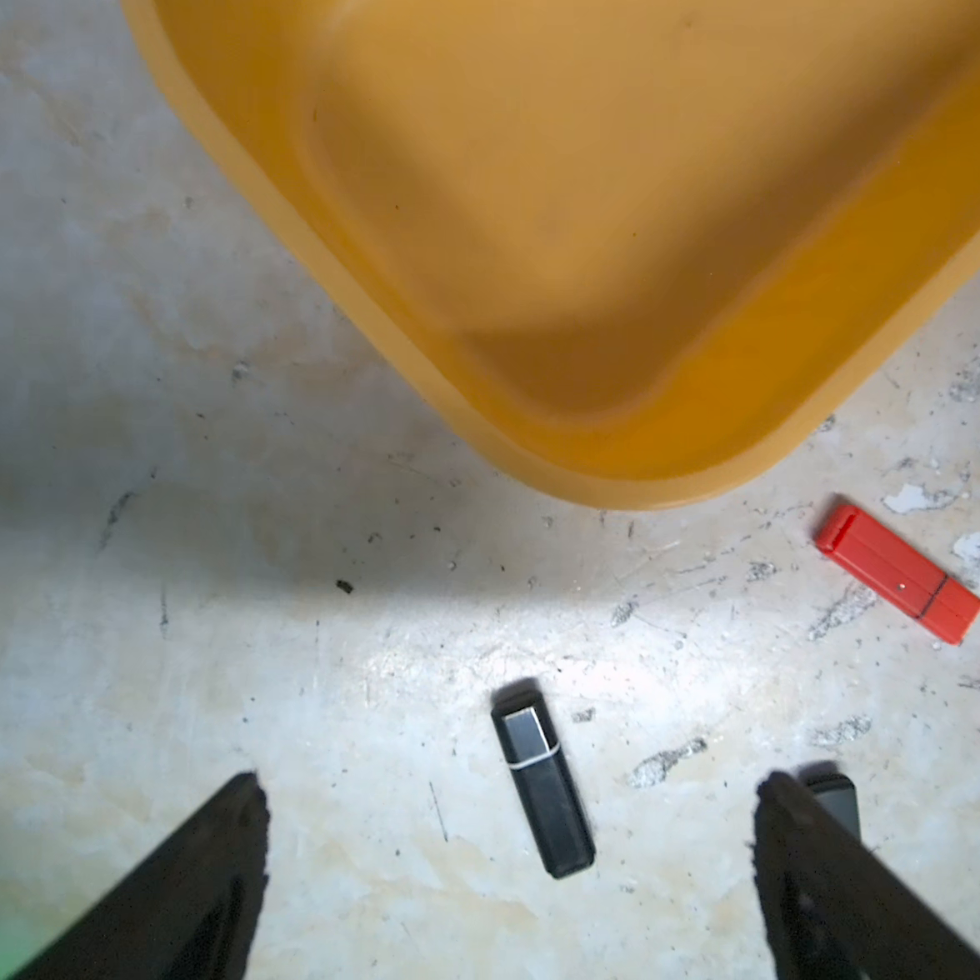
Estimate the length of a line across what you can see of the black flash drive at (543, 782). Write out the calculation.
Physical size ≈ 5.9 cm
Opposite edges: (511, 694), (576, 871)
Apparent size = √((576 - 511)² + (871 - 694)²) = 189 px
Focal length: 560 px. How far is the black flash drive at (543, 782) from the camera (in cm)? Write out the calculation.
Distance from the camera = focal length · physical size / apparent size = 560 · 5.9 / 189 = 17.5 cm
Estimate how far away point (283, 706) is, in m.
0.177
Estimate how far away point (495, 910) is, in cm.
18.7
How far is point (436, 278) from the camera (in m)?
0.165
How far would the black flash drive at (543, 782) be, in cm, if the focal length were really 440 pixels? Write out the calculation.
Distance from the camera = focal length · physical size / apparent size = 440 · 5.9 / 189 = 13.7 cm
